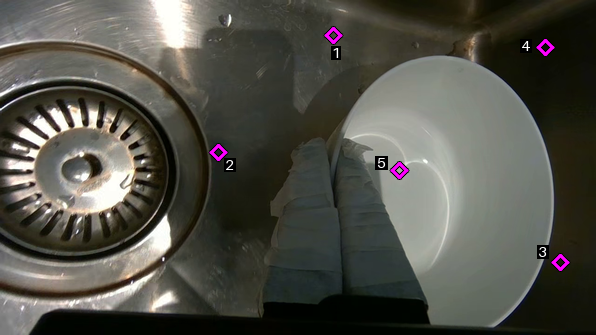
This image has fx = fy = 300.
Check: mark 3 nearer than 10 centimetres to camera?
No.
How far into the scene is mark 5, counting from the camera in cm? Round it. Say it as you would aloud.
Eighteen centimetres.
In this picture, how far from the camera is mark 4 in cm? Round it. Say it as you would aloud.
Seventeen centimetres.
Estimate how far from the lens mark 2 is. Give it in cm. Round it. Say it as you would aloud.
Sixteen centimetres.
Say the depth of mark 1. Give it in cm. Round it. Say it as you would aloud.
Eighteen centimetres.
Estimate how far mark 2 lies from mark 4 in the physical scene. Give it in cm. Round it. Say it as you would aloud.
Twenty centimetres.
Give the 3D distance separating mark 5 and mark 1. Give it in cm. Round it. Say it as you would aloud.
Nine centimetres.
